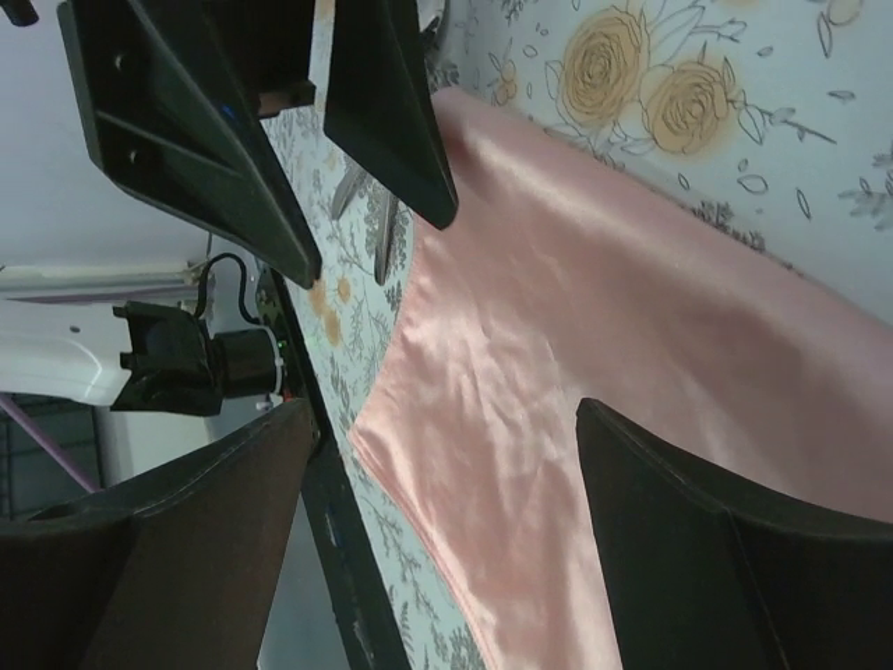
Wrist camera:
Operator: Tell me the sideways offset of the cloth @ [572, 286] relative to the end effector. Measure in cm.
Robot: right: 5.0
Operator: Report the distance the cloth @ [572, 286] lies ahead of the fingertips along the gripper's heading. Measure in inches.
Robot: 2.8
